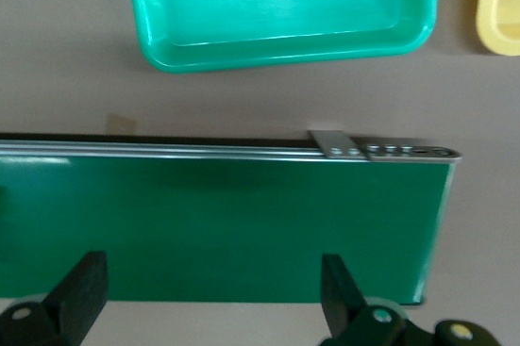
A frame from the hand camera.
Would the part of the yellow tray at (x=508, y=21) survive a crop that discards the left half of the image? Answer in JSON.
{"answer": "yes"}

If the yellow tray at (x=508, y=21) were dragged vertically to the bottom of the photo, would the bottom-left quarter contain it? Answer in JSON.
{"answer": "no"}

